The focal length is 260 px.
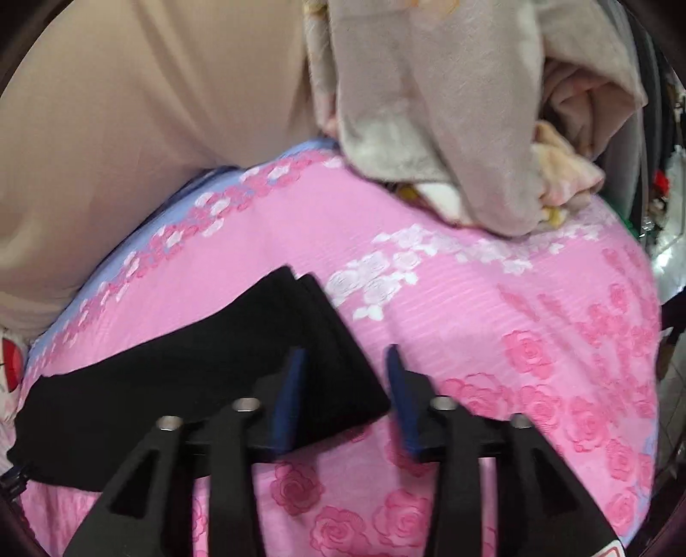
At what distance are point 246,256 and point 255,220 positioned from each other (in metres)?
0.06

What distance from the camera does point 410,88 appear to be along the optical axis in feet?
0.73

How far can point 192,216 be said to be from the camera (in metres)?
0.37

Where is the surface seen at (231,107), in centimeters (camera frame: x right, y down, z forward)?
(-17.8, -28.7, 32.1)

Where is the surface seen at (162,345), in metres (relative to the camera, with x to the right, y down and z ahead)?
(-0.159, 0.050, 0.190)

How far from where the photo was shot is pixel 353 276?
0.20 metres

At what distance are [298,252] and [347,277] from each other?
0.06 m

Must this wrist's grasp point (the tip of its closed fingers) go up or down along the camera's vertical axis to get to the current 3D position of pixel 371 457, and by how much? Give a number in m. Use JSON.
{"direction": "down", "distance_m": 0.049}

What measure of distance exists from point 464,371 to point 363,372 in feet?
0.19

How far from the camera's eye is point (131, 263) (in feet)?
1.17

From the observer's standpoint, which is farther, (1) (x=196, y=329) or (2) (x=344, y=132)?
(2) (x=344, y=132)

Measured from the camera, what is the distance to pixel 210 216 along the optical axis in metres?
0.34

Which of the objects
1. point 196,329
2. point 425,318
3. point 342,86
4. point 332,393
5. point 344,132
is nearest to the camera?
point 332,393

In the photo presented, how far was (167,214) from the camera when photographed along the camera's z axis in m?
0.41

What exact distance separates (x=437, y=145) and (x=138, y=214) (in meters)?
0.54

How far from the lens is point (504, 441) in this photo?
0.06m

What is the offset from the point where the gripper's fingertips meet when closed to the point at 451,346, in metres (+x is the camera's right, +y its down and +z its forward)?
(0.062, -0.003, 0.015)

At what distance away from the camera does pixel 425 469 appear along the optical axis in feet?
0.34

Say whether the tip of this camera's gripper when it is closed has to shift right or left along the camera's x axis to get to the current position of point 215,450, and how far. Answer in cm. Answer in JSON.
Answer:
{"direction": "left", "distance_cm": 3.6}

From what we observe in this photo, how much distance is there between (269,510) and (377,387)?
0.316 feet

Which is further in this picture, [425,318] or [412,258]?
[412,258]

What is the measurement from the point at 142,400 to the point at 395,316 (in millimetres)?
215

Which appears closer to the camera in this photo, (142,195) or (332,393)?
(332,393)

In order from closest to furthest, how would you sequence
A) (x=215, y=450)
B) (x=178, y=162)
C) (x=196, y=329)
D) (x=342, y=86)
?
(x=215, y=450) → (x=196, y=329) → (x=342, y=86) → (x=178, y=162)

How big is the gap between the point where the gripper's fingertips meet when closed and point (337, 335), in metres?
0.03

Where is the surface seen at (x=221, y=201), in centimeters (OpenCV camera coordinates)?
(-18.7, -13.4, 36.1)

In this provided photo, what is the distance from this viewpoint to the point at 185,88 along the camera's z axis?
0.27 meters
